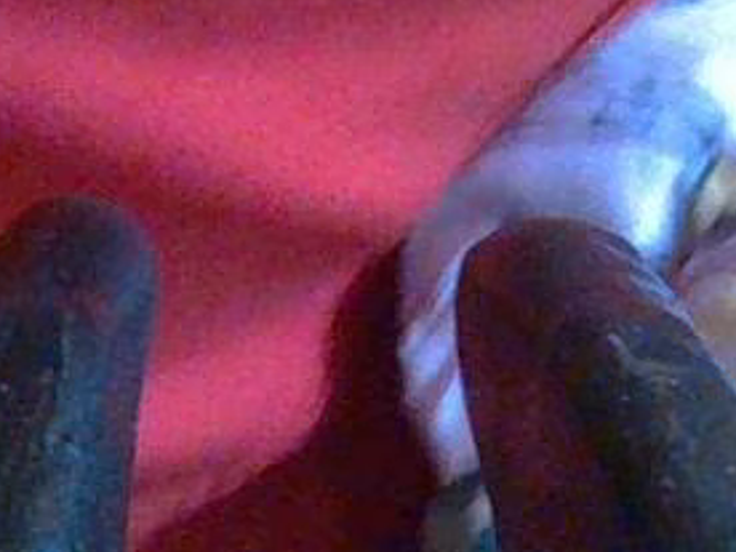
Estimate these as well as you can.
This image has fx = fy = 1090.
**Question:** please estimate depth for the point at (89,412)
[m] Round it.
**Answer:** 0.07 m

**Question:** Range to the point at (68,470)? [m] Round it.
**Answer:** 0.06 m

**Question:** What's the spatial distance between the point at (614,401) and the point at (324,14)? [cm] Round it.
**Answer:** 10 cm

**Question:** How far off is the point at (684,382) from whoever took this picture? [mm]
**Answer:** 72 mm

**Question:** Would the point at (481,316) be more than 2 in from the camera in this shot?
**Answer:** yes

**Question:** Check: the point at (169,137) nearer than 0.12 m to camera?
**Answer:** no

